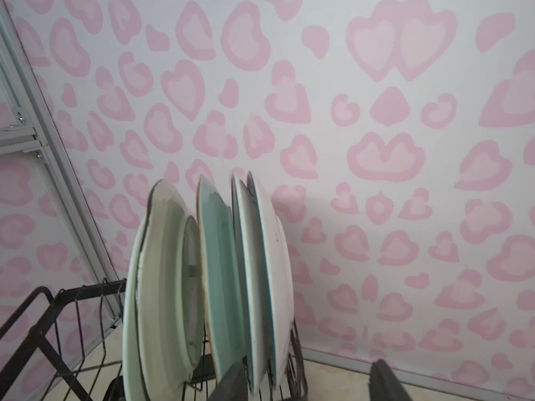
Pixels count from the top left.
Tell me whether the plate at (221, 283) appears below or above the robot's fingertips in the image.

In the image, the plate at (221, 283) is above the robot's fingertips.

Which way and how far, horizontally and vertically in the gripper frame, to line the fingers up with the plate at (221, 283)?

The sideways and vertical offset from the gripper's axis to the plate at (221, 283) is 5.8 cm to the left and 2.7 cm down.

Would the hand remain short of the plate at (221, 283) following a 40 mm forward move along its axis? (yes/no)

Yes

